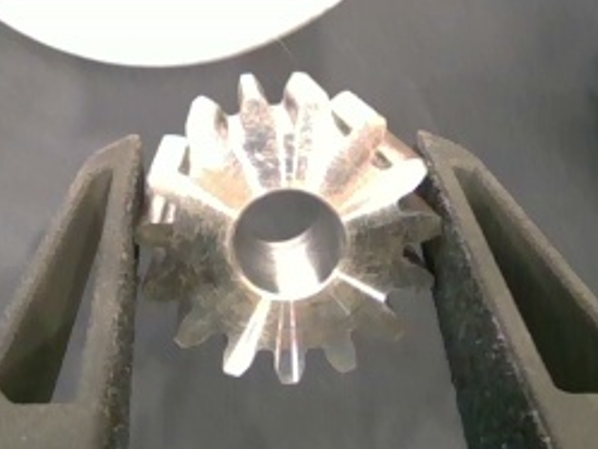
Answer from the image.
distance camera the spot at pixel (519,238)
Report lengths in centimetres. 10.0 cm
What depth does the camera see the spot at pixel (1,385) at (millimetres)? 76 mm
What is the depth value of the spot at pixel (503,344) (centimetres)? 8.5 cm
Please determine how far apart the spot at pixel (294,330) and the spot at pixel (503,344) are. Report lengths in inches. 1.3 in
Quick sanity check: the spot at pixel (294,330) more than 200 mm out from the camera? no
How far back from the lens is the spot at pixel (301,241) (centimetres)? 11.4 cm
